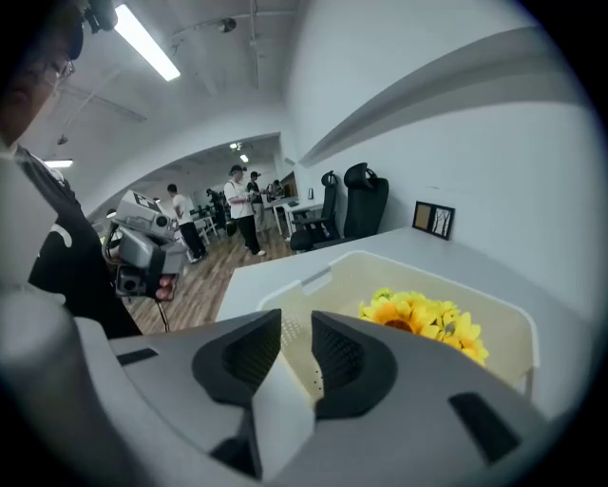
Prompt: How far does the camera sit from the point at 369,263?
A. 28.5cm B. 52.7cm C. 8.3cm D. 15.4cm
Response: A. 28.5cm

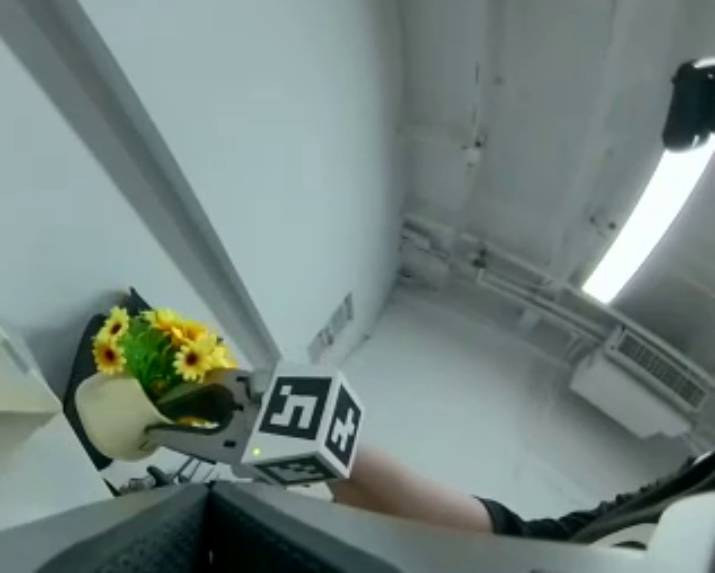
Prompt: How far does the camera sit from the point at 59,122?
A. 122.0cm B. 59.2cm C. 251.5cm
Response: B. 59.2cm

